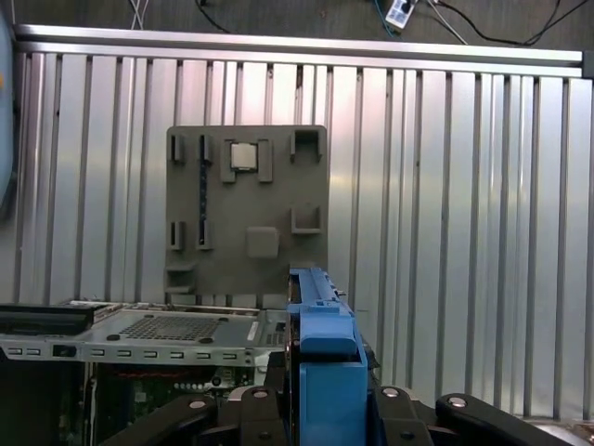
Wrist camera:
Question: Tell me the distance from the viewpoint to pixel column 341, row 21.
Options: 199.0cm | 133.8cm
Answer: 133.8cm

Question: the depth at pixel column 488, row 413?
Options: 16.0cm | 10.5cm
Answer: 10.5cm

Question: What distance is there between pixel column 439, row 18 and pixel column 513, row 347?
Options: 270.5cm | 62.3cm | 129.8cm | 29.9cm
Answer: 129.8cm

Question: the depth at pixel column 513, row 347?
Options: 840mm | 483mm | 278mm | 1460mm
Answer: 483mm

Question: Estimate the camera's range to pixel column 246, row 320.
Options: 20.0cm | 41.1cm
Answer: 41.1cm

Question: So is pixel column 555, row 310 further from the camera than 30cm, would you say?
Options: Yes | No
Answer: Yes

